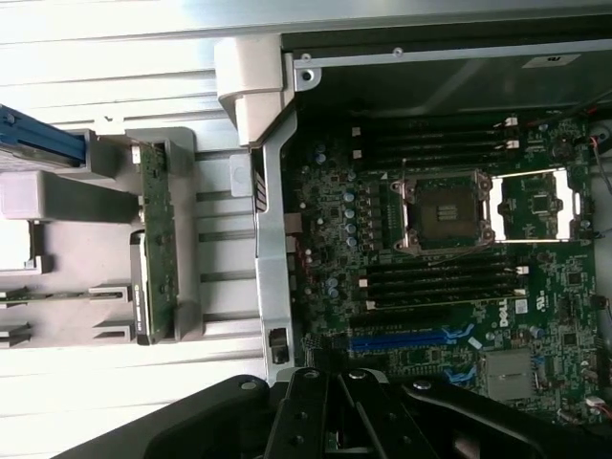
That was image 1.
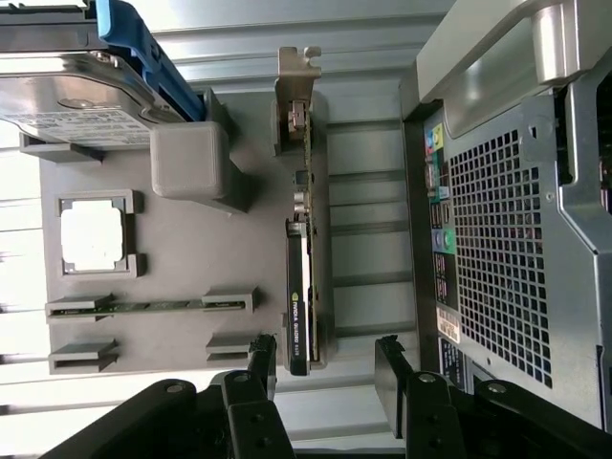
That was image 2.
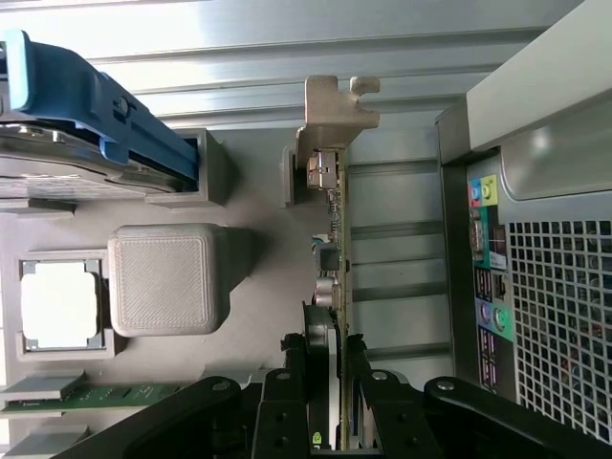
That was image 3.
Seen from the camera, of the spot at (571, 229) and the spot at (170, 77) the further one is the spot at (170, 77).
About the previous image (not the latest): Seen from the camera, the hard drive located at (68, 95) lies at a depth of 16.6 centimetres.
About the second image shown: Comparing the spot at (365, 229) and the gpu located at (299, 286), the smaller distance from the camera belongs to the gpu located at (299, 286).
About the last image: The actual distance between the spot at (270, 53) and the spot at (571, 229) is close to 19.5 centimetres.
